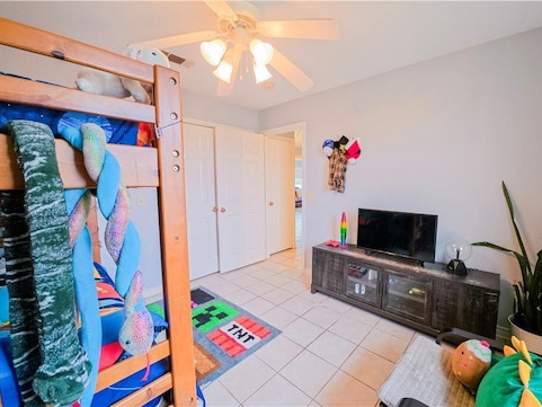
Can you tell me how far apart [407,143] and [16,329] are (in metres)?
2.82

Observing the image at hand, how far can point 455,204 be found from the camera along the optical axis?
6.78ft

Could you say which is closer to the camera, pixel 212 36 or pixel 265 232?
pixel 212 36

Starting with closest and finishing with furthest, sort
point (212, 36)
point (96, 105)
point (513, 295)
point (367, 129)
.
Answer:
point (96, 105), point (212, 36), point (513, 295), point (367, 129)

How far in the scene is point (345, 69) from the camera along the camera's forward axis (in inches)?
94.8

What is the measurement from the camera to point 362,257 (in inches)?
93.3

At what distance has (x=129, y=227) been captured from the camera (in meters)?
0.70

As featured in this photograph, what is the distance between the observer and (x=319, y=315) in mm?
2381

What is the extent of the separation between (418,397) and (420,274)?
1.15 m

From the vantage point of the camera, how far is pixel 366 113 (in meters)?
2.64

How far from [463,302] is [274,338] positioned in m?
1.58

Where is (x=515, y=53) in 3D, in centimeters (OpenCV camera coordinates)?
(196, -120, 171)

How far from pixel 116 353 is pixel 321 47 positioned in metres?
2.38

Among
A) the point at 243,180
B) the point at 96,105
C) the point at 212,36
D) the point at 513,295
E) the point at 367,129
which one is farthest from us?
the point at 243,180

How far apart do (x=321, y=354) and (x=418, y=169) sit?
194 centimetres

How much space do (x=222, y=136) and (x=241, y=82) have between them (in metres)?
0.82

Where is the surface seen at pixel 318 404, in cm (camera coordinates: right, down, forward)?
(31, 124, 145)

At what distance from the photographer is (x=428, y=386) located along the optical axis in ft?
3.58

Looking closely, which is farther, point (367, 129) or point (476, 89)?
point (367, 129)

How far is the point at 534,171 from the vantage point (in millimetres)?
1679

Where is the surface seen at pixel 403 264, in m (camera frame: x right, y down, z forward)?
(1.27, 0.58, 2.14)

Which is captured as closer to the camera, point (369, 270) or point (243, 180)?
point (369, 270)

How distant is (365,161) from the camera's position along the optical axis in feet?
8.85
